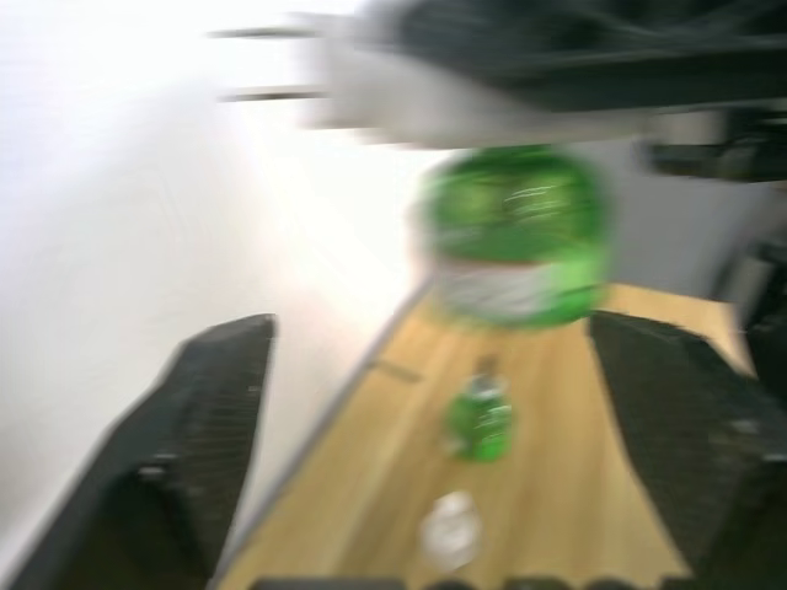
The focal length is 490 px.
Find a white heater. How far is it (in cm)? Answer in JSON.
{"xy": [492, 103], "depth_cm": 7.6}
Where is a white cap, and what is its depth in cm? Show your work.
Pixel: (449, 530)
Edge pixels: (421, 531), (480, 531)
Span in the image = 480 − 421 = 59 px
Actual span ≈ 3.3 cm
Depth = focal length × actual span / span in the image = 490 × 3.3 / 59 = 27.4 cm
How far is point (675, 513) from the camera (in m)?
0.07
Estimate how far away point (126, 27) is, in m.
0.16
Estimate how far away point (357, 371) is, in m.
0.38
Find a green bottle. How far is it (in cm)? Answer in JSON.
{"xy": [517, 235], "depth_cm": 10.1}
